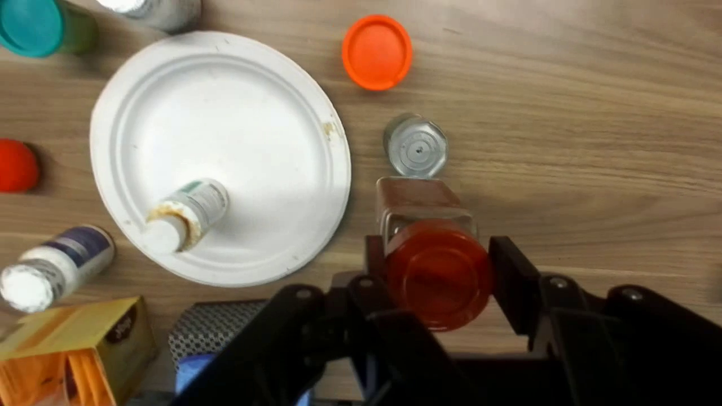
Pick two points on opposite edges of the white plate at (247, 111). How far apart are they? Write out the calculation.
Real size: about 22.2 cm
Edge pixels: (117, 72), (324, 246)
Apparent size = sqrt((324 - 117)^2 + (246 - 72)^2) = 270 px
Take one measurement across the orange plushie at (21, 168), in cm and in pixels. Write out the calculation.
Real size: about 4.3 cm
Edge pixels: (21, 141), (21, 193)
Apparent size = 193 - 141 = 52 px
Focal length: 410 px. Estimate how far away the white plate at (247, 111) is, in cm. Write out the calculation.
Distance from the camera = focal length * real size / apparent size = 410 * 22.2 / 270 = 33.7 cm
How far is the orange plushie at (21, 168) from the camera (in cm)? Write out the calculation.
Distance from the camera = focal length * real size / apparent size = 410 * 4.3 / 52 = 33.9 cm
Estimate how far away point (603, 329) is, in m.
0.096
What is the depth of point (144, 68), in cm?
32.9
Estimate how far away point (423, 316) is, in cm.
16.0
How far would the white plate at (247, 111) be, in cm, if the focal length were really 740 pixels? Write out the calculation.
Distance from the camera = focal length * real size / apparent size = 740 * 22.2 / 270 = 60.8 cm
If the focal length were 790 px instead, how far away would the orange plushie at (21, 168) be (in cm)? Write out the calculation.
Distance from the camera = focal length * real size / apparent size = 790 * 4.3 / 52 = 65.3 cm
